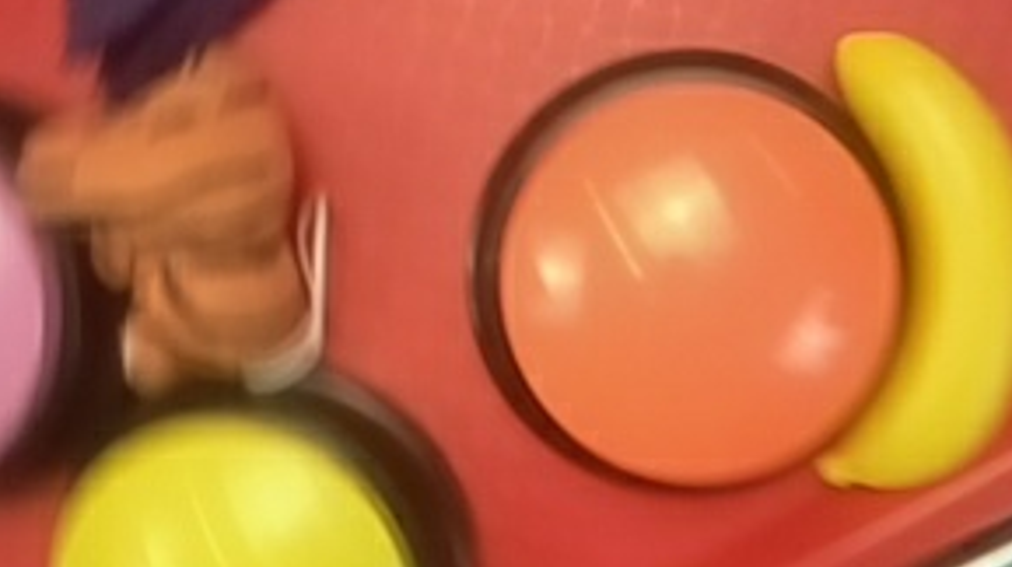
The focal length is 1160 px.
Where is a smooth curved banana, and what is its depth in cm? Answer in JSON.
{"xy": [954, 169], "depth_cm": 21.5}
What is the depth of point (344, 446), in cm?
21.8
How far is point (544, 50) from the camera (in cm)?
23.2
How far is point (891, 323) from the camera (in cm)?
20.9
